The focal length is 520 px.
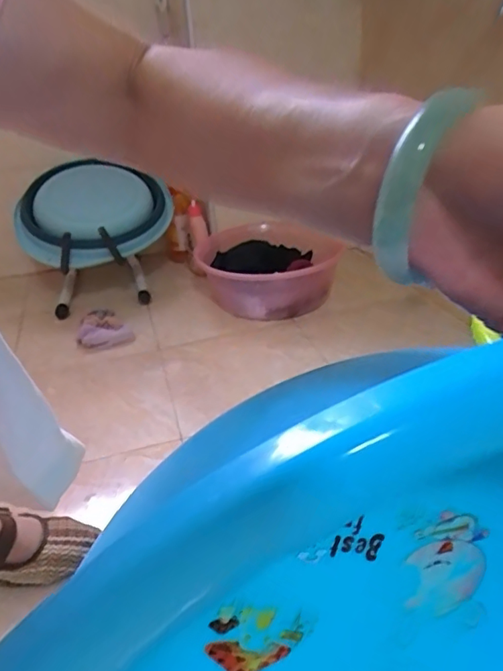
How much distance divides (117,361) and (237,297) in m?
0.279

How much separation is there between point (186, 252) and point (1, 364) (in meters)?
1.078

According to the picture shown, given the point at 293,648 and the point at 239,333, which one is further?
the point at 239,333

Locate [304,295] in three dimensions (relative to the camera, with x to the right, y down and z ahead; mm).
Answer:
(114, -86, 1130)

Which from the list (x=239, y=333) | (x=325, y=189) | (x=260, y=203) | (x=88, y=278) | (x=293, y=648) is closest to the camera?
(x=325, y=189)

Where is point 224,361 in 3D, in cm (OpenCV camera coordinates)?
(-5.3, 5.0, 101.8)

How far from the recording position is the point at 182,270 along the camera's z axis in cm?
140.7

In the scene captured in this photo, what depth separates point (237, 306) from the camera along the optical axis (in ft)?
3.808

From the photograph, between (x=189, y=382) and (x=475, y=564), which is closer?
(x=475, y=564)

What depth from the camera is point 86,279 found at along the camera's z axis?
4.431 ft

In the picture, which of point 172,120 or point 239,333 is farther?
point 239,333

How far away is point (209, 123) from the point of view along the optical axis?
27.1cm

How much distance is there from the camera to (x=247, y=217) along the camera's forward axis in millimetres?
1329

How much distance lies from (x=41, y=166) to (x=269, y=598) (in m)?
1.275

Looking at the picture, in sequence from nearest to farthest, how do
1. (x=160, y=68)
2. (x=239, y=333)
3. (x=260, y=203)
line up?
(x=260, y=203), (x=160, y=68), (x=239, y=333)

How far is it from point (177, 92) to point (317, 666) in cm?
38.3

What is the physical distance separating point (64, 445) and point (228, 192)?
260 millimetres

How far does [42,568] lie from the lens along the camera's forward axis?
603 mm

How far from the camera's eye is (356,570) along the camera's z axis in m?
0.348

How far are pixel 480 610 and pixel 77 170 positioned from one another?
1.220 metres

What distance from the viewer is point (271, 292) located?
1077 millimetres

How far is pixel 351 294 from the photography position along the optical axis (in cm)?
138.0

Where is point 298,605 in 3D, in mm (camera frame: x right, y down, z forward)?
(31, 178, 345)
